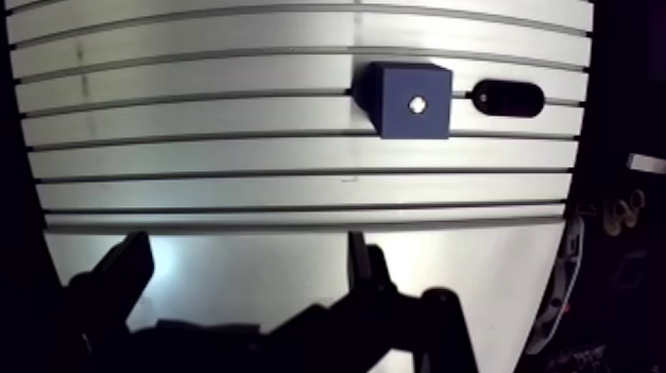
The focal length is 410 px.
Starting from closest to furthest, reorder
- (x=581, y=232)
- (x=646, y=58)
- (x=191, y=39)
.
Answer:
(x=191, y=39)
(x=581, y=232)
(x=646, y=58)

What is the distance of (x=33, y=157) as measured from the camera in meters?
0.464

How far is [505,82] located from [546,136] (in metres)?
0.111

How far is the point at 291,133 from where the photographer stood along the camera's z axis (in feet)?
1.605

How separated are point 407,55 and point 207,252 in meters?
0.359

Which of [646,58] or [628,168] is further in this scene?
[628,168]

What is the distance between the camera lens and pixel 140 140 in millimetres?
477

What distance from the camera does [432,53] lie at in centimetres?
46.2

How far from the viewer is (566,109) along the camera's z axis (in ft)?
1.614

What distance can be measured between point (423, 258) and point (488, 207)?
0.117 meters

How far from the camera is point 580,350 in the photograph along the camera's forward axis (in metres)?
2.024

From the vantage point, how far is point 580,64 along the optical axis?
0.465m

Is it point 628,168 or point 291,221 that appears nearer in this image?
point 291,221

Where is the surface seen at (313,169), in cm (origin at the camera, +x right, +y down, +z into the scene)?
(-2.4, -2.1, 50.5)

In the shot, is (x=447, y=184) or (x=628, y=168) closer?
(x=447, y=184)

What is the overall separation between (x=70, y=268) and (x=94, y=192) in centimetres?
14.2

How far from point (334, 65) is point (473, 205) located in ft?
0.882

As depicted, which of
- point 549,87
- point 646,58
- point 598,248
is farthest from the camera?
point 598,248

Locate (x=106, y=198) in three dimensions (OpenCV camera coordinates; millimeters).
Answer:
(-310, 15, 497)

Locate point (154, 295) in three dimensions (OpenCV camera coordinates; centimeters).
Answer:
(-26.5, 16.3, 55.0)

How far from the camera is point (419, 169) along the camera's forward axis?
518 millimetres

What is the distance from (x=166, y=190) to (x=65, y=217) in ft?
0.592

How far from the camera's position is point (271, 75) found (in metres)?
0.454
